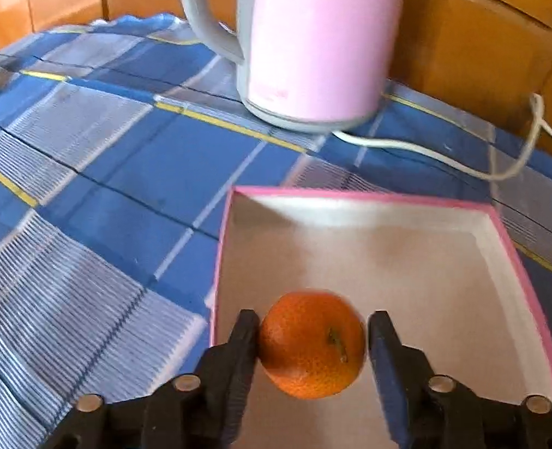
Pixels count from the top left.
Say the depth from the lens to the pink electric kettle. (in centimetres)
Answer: about 20.9 centimetres
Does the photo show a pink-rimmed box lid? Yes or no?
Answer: yes
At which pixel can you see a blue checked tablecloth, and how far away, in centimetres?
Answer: (141,177), 24.6 centimetres
